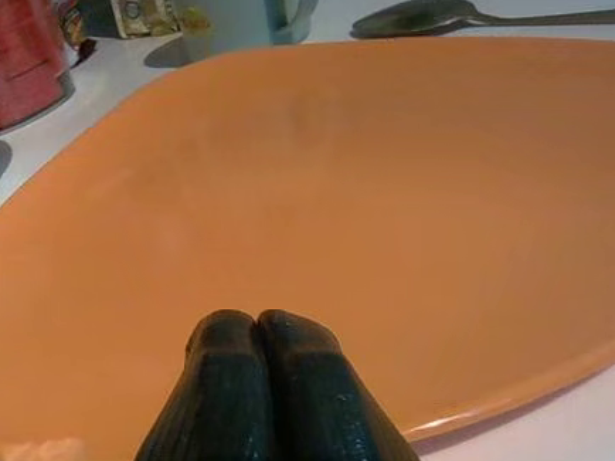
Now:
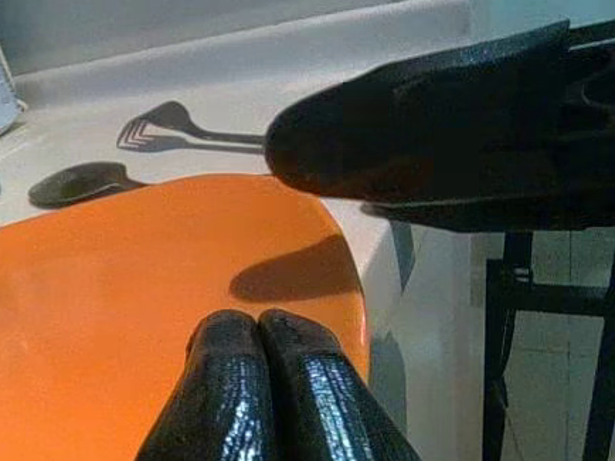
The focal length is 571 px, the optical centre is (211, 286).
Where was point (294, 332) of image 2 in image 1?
on the gripper
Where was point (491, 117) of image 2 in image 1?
out of view
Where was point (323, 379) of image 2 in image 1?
on the gripper
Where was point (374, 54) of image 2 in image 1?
out of view
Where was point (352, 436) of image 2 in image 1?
on the gripper
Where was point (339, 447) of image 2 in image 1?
on the gripper
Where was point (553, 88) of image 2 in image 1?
out of view
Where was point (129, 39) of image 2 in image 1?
out of view
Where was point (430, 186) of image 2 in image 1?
out of view
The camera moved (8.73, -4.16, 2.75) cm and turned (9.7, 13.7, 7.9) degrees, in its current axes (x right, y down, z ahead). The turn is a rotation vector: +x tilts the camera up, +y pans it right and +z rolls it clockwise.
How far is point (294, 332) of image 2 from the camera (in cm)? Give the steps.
Same point in image 1: it moves with the camera, so can't triangulate
Depth by eye ≈ 8.6 cm
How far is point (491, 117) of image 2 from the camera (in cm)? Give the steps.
Same point in image 1: out of view, so can't triangulate
Depth by eye ≈ 10.7 cm
